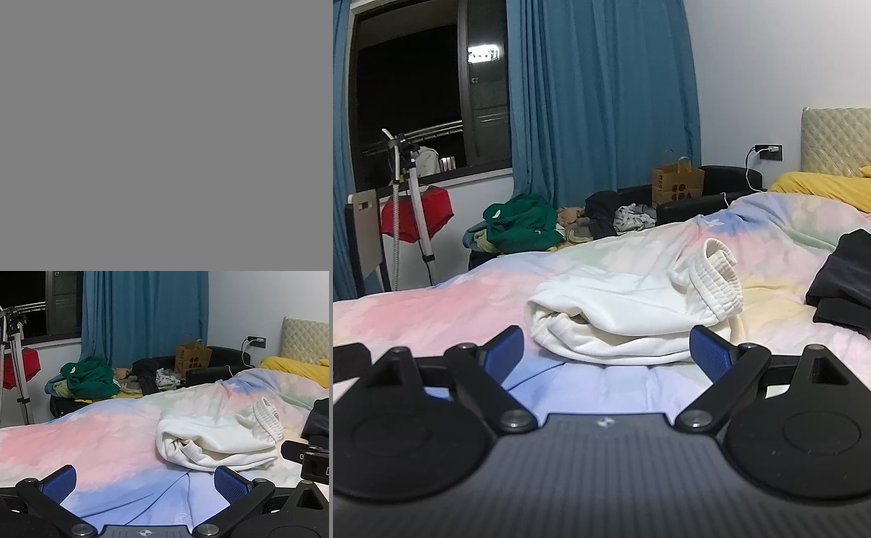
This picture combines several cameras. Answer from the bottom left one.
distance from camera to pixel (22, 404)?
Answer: 113.9 cm.
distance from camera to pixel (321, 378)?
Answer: 100.3 cm.
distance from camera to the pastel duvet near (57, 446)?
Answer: 55.8 cm.
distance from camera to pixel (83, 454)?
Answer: 53.9 cm.
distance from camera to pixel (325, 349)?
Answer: 112.4 cm.
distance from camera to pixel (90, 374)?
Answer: 152.5 cm.
